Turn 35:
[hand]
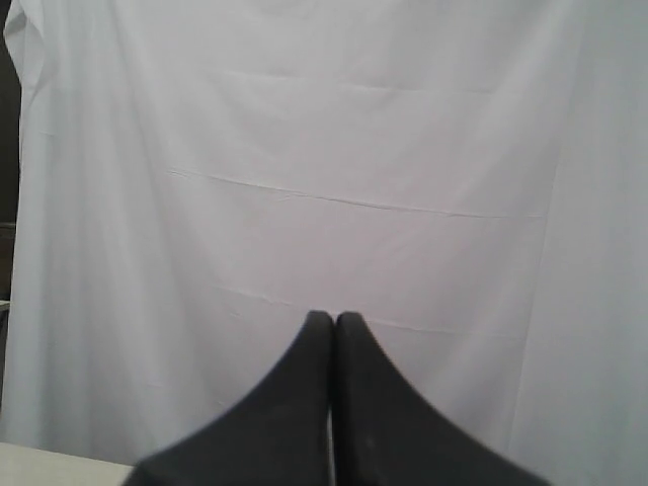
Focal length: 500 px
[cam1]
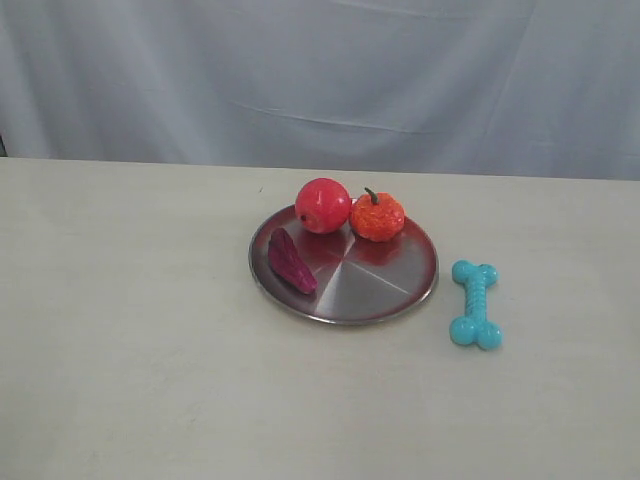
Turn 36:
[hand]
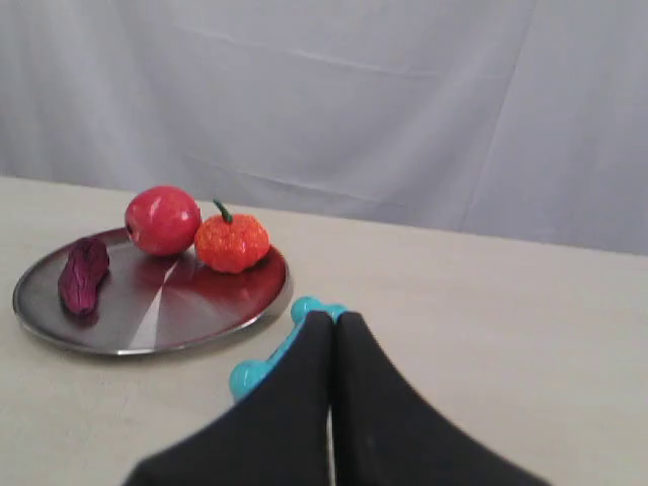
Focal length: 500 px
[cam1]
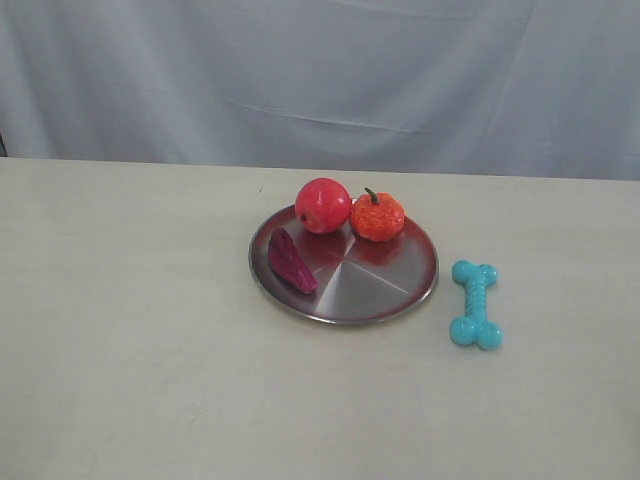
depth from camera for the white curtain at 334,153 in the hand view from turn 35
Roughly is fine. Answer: 1064 mm
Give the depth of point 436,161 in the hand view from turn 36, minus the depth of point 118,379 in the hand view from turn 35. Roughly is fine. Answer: -158 mm
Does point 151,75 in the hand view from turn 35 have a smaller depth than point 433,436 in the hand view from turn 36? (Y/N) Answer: N
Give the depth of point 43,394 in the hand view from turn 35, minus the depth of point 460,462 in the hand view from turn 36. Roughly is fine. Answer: 1139 mm
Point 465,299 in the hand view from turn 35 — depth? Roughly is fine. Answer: 1039 mm
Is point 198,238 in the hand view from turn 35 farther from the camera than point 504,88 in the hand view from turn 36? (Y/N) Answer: Y
